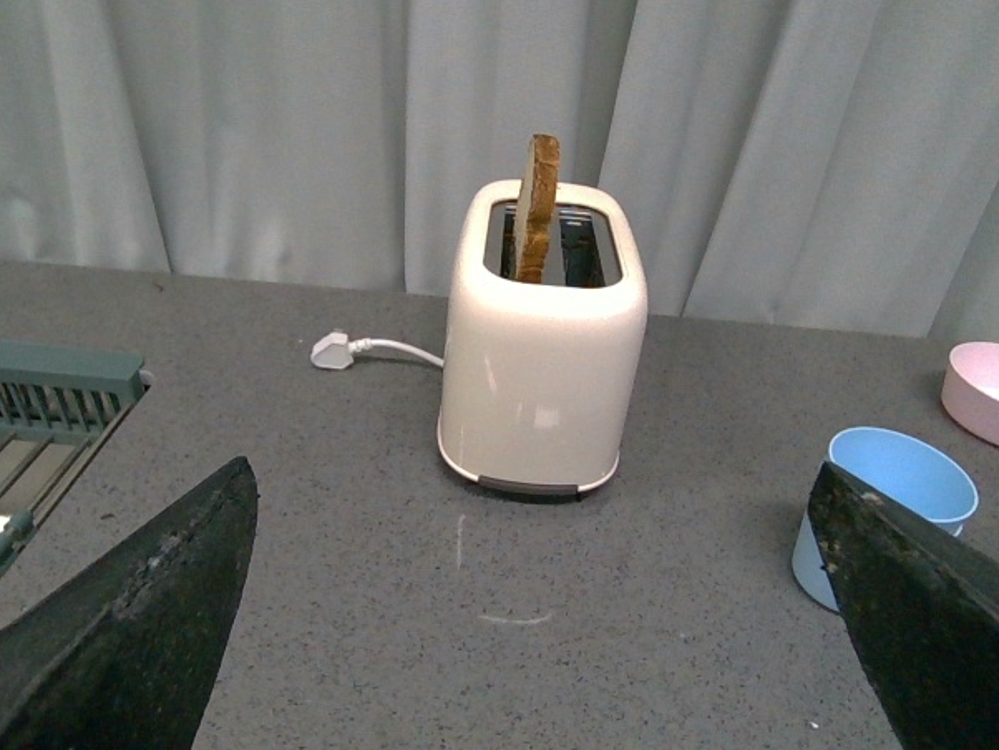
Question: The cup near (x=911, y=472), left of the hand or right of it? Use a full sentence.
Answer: With respect to the fingers, the cup near (x=911, y=472) is located on the right.

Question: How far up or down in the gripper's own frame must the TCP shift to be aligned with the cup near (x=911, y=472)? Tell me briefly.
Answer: You'd move 20.3 centimeters down.

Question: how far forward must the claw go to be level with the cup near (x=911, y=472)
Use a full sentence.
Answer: The approach-axis offset between the TCP and the cup near (x=911, y=472) is 24.8 centimeters.

